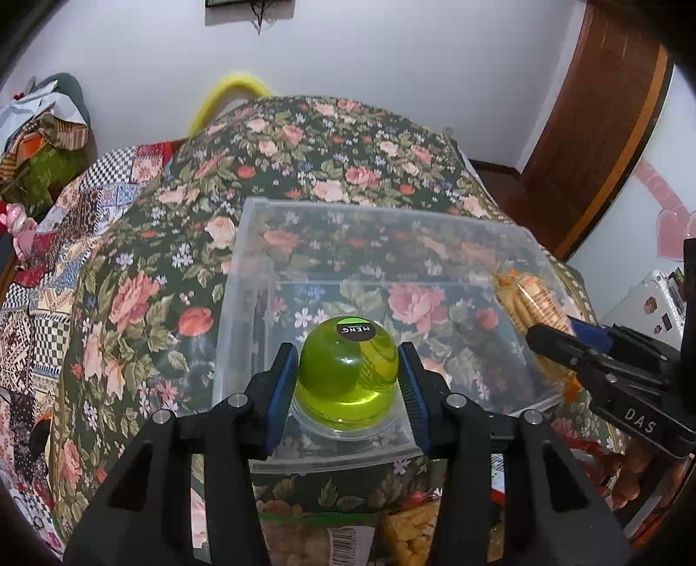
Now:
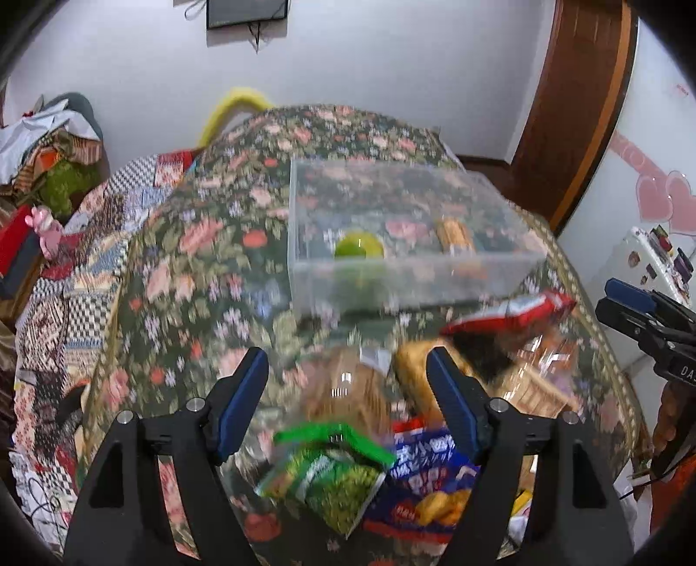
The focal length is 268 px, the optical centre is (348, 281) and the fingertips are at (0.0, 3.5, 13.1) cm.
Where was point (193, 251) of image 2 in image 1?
[123, 326]
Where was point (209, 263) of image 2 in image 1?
[139, 351]
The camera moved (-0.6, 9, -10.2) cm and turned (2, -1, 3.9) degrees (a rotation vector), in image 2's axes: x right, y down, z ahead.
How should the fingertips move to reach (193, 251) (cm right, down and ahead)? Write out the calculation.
In image 1: (123, 326)
Lens distortion: too large to triangulate
Depth by eye ≈ 26.7 cm
Right of the camera ≈ -17.7 cm
Down from the camera ≈ -3.4 cm
Offset = (right, down, depth) - fingertips = (-17.7, -3.4, 26.7) - (0.0, 3.5, 13.1) = (-17.7, -6.9, 13.6) cm
Would the fingertips close on that exact spot? no
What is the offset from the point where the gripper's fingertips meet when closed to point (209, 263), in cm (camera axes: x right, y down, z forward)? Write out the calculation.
In image 1: (139, 351)
Lens distortion: too large to triangulate
Depth by eye ≈ 25.8 cm
Right of the camera ≈ -14.9 cm
Down from the camera ≈ -1.9 cm
Offset = (right, down, depth) - fingertips = (-14.9, -1.9, 25.8) - (0.0, 3.5, 13.1) = (-14.9, -5.4, 12.7) cm
Would the fingertips close on that exact spot? no
